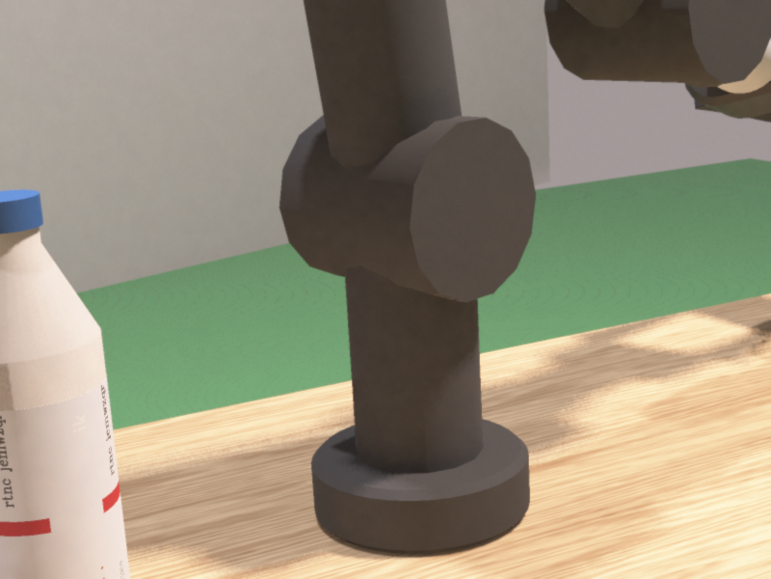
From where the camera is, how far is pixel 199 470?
74.4 centimetres

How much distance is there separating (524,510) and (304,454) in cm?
16.8

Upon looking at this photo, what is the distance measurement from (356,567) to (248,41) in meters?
4.447

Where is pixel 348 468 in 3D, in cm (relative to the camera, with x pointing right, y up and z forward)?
(-2.0, -9.4, 64.5)

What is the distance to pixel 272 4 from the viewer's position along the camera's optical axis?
16.184 ft

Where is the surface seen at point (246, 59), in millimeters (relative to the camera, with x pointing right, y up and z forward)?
(-555, 917, 4886)

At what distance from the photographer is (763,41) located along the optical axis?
0.696 m

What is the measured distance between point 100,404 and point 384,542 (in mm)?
173

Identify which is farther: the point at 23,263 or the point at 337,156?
the point at 337,156

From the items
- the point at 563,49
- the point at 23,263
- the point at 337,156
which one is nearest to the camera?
the point at 23,263

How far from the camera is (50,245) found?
4425 mm

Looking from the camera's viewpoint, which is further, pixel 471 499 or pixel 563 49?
pixel 563 49

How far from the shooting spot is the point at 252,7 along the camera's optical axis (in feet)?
15.982

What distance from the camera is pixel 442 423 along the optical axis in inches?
24.76

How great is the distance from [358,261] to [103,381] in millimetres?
147

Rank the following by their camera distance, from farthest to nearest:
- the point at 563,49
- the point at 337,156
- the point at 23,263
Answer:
the point at 563,49, the point at 337,156, the point at 23,263

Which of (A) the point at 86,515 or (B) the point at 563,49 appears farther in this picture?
(B) the point at 563,49

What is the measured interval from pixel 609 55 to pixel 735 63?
0.069 m

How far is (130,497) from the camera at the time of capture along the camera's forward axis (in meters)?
0.711

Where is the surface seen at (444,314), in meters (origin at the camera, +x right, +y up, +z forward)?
(0.030, -0.012, 0.616)

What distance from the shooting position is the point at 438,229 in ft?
1.907

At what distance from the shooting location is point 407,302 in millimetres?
611

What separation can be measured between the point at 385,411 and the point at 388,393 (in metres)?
0.011
